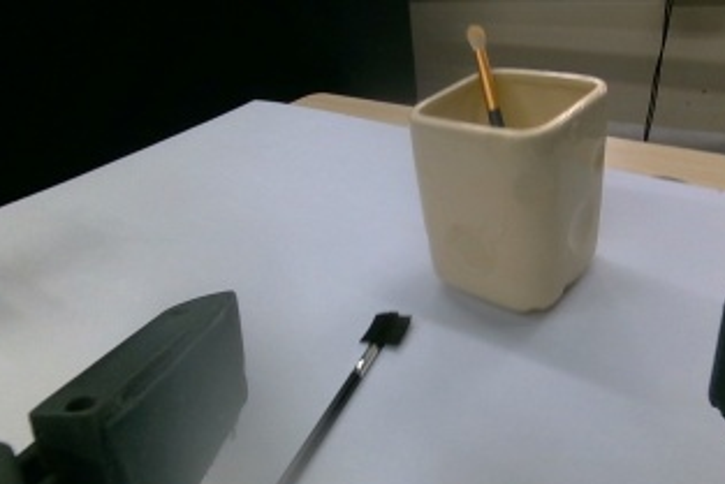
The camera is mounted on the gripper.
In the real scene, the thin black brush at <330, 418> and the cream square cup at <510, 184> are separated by 14 centimeters, point to point.
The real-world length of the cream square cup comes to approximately 14 centimeters.
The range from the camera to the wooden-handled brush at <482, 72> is 28 centimeters.
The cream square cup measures 10 centimeters across.
